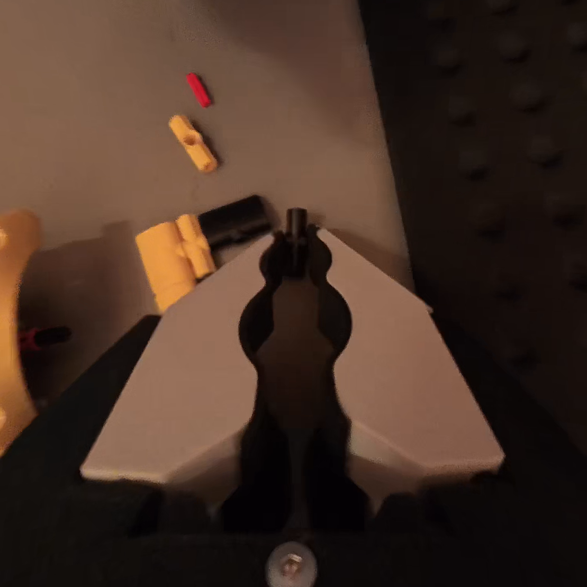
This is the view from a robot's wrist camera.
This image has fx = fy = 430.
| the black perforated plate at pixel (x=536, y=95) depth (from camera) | 0.15 meters |
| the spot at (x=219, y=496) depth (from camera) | 0.07 meters |
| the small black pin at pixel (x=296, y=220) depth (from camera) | 0.15 meters |
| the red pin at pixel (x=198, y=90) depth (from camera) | 0.17 meters |
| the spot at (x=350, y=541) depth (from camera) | 0.05 meters |
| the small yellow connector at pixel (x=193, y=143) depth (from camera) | 0.17 meters |
